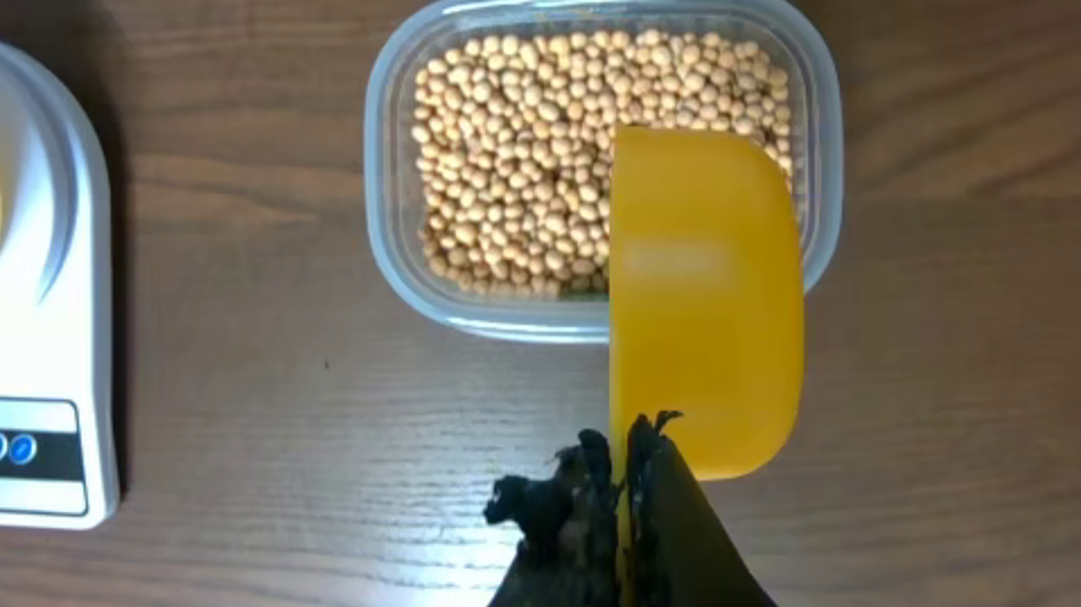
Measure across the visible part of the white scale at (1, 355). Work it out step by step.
Physical size ≈ 21.6 cm
Edges: (1, 44), (1, 524)
Size in pixels = 524 - 44 = 480 px
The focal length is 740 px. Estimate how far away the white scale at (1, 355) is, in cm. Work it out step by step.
Distance from the camera = focal length * physical size / size in pixels = 740 * 21.6 / 480 = 33.3 cm
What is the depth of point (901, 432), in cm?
30.8
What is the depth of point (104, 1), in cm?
33.6
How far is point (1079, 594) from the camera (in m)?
0.30
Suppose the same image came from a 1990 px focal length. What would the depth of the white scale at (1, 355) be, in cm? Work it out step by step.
Distance from the camera = focal length * physical size / size in pixels = 1990 * 21.6 / 480 = 89.5 cm
